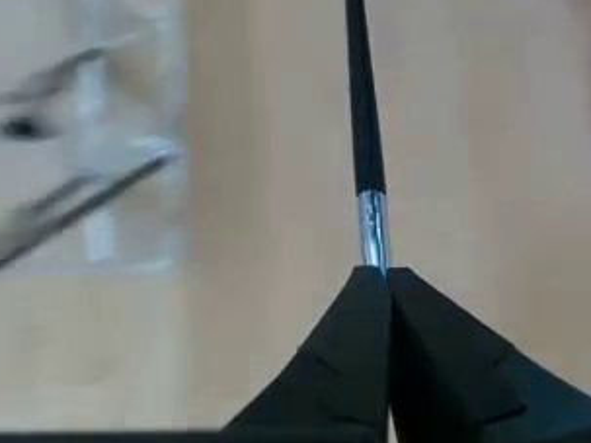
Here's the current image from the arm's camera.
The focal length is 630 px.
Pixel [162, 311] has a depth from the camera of 11.7 inches.
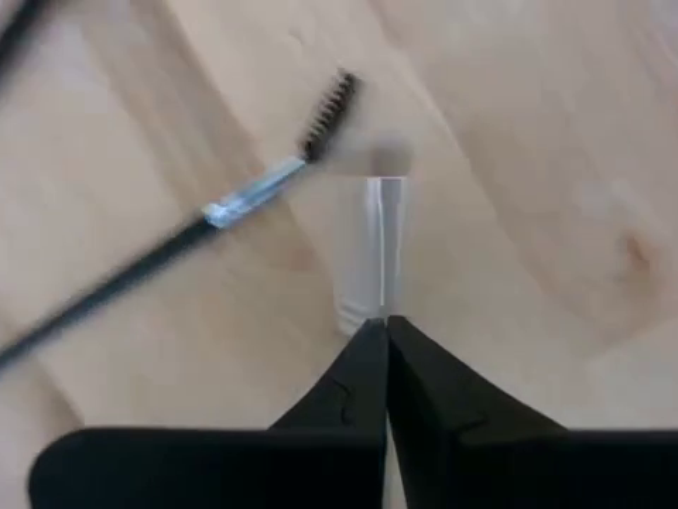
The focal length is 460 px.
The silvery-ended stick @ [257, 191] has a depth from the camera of 5.0 inches.
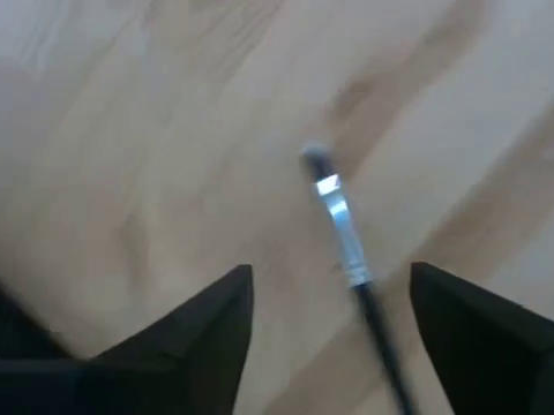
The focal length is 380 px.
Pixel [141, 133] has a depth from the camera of 6.1 inches.
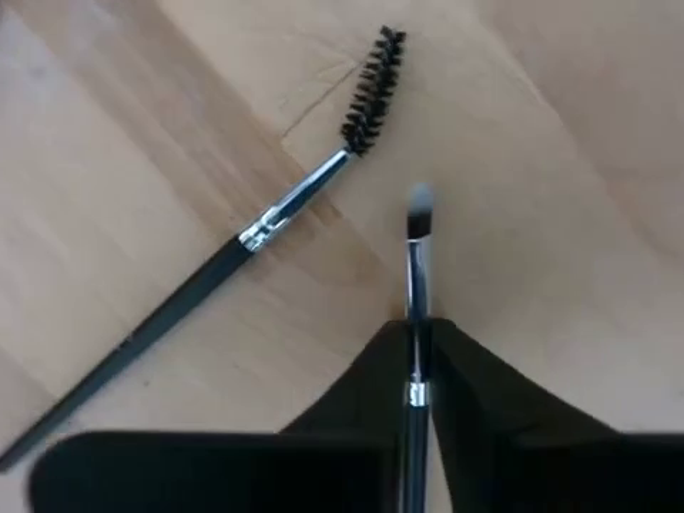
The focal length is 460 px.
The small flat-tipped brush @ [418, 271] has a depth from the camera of 3.8 inches.
